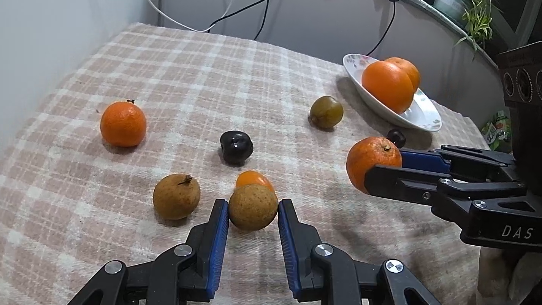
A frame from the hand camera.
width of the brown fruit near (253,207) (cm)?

For the brown fruit near (253,207), the width is 2.5 cm.

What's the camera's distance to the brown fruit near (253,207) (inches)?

The distance from the camera to the brown fruit near (253,207) is 4.3 in.

